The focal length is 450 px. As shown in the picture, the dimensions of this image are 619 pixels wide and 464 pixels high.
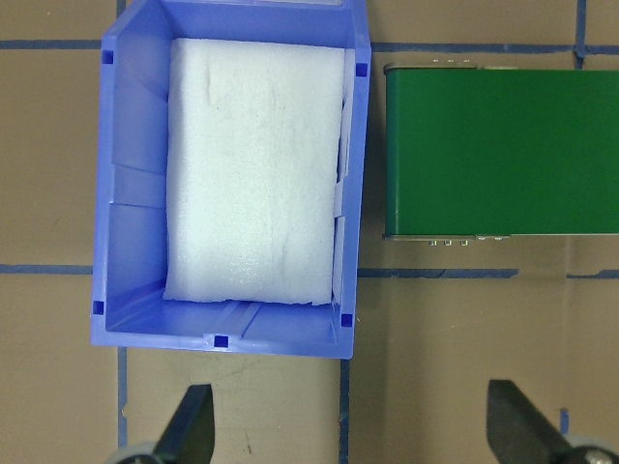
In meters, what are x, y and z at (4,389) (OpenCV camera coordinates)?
(-0.333, 0.168, 0.483)

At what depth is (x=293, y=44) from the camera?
1.451 ft

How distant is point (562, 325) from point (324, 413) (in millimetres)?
274

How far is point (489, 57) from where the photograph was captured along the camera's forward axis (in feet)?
1.546

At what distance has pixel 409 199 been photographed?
405 mm

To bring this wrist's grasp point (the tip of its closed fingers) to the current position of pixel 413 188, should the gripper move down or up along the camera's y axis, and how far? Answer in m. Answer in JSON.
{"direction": "up", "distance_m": 0.099}

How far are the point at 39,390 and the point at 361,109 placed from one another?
0.448 metres

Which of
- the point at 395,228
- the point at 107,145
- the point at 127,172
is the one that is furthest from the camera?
the point at 395,228

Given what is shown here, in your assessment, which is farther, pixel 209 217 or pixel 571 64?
pixel 571 64

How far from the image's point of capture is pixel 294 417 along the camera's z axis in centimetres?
48.5

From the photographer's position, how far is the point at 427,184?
0.405 metres

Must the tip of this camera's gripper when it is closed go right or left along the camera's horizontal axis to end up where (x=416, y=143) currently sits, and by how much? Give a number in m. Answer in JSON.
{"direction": "right", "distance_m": 0.081}

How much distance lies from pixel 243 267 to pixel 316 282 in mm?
75

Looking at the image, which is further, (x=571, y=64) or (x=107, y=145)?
(x=571, y=64)

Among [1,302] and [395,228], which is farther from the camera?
[1,302]

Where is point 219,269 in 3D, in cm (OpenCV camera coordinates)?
(-9.2, 3.5, 44.5)

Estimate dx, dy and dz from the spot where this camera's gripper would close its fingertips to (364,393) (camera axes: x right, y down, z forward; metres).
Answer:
(0.044, 0.116, 0.324)

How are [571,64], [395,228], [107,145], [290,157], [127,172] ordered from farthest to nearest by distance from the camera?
[571,64], [290,157], [395,228], [127,172], [107,145]

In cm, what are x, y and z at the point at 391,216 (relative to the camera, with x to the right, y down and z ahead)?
(7.2, -1.6, 40.9)

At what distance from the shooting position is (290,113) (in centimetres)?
44.2

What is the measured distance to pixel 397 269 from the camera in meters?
0.479

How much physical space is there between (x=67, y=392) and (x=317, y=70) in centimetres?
43.1

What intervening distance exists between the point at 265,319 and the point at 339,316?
84 mm

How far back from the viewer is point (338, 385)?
48.4 cm

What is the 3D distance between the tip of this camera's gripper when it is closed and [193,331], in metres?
0.225

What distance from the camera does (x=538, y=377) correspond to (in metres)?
0.485

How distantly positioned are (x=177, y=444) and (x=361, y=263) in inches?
14.87
